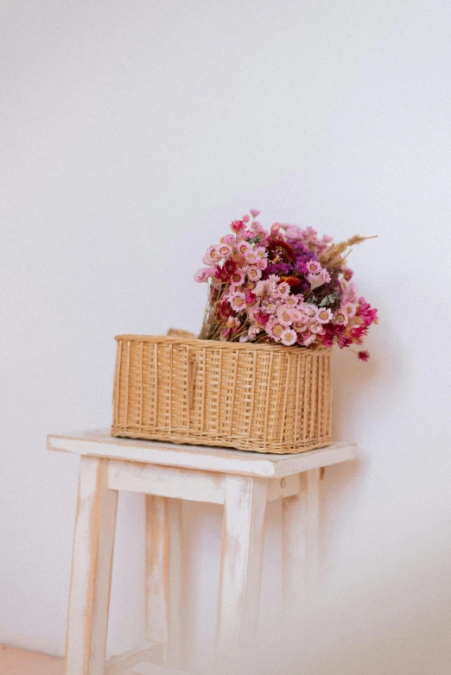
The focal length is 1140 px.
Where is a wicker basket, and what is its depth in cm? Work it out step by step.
Position in the image: (222, 394)
Edge pixels: (115, 383), (331, 404)
Size in pixels = √((331 - 115)² + (404 - 383)²) = 217 px
Actual size ≈ 25.8 cm
Distance from the camera = focal length × actual size / size in pixels = 1140 × 25.8 / 217 = 135.5 cm
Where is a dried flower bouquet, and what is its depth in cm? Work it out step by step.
Position in the image: (282, 288)
Edge pixels: (200, 269), (376, 311)
Size in pixels = √((376 - 200)² + (311 - 269)²) = 181 px
Actual size ≈ 21.2 cm
Distance from the camera = focal length × actual size / size in pixels = 1140 × 21.2 / 181 = 133.5 cm
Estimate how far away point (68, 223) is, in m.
1.783
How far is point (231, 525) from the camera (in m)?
1.309
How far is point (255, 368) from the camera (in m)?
1.321
